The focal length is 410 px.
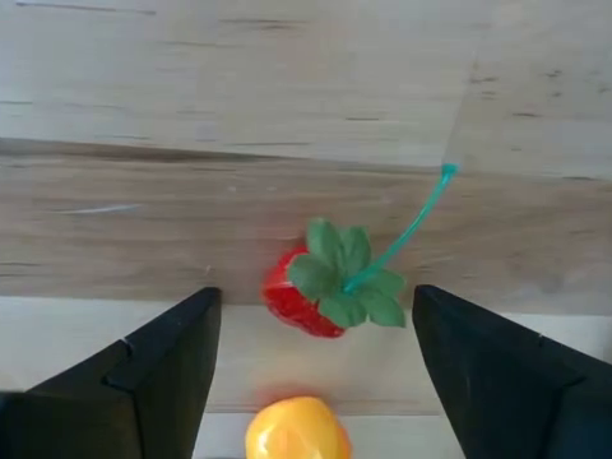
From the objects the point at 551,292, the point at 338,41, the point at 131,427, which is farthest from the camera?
the point at 551,292

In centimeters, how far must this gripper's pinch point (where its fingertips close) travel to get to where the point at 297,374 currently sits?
4.1

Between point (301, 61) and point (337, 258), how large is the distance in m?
0.044

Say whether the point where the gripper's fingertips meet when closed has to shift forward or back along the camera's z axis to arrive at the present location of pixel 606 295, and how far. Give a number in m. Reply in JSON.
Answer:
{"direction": "forward", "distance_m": 0.019}

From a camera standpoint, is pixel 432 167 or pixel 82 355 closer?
pixel 432 167

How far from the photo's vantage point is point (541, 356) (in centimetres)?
6.8

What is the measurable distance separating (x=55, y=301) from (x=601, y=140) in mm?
143

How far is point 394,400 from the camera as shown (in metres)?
0.150

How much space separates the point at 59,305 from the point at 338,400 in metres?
0.097

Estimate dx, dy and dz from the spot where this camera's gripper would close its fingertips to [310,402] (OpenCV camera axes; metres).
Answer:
(-0.004, 0.036, 0.021)

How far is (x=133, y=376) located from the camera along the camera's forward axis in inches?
2.32

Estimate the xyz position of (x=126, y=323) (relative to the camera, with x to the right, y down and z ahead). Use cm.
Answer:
(-5.2, 2.7, 11.7)

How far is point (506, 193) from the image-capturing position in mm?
103

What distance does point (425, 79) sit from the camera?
0.278 ft

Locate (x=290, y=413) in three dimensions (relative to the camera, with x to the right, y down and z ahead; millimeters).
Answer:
(-5, 56, 125)

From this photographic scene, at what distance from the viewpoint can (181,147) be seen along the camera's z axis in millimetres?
88

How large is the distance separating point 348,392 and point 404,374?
20 millimetres

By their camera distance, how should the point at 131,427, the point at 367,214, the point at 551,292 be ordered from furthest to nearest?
the point at 551,292
the point at 367,214
the point at 131,427

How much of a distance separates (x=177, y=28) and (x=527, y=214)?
0.304 feet

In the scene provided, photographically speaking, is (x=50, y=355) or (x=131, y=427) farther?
(x=50, y=355)

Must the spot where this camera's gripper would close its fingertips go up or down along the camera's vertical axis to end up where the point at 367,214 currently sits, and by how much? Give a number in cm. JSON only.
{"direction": "up", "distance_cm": 2.2}

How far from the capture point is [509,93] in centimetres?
8.8

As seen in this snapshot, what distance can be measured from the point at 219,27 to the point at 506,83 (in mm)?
59

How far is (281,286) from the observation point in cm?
9.5

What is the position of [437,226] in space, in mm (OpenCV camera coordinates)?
(34, -1, 107)

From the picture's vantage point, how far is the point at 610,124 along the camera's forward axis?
9.5 centimetres

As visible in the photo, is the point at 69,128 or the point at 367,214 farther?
the point at 367,214
